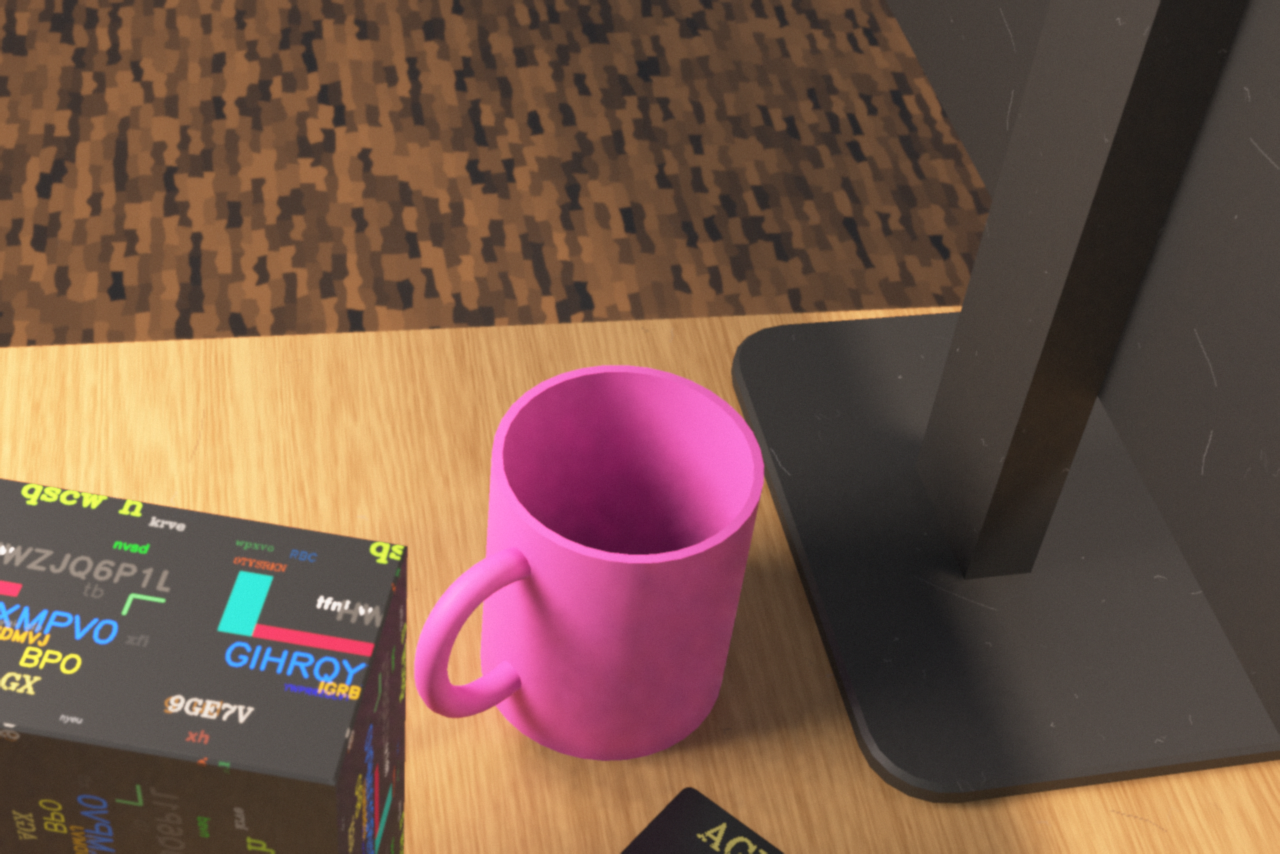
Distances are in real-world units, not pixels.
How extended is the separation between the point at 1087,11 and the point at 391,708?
0.897 ft

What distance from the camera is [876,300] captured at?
7.087 feet

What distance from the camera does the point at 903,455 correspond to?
2.273 ft

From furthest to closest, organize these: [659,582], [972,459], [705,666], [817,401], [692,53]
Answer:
1. [692,53]
2. [817,401]
3. [972,459]
4. [705,666]
5. [659,582]

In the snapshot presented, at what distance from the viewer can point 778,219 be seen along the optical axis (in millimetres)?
2248

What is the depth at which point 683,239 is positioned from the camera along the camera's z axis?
220.4 cm

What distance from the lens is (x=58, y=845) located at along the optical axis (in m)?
0.410

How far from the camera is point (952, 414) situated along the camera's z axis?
0.650 meters

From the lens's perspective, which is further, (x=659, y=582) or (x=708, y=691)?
(x=708, y=691)

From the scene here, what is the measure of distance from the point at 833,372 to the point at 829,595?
112 mm

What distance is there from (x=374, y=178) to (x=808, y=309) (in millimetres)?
541

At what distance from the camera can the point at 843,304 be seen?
2149mm

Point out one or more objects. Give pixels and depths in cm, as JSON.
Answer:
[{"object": "mug", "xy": [594, 613], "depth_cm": 54.6}]

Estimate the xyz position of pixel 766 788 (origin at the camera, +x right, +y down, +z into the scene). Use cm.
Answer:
(4.0, 11.5, 59.6)

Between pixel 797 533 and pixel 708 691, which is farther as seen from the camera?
pixel 797 533

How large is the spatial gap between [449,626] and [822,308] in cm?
163.8

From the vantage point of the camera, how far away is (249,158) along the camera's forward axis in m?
2.233

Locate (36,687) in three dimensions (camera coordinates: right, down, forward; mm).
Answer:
(-125, 54, 388)
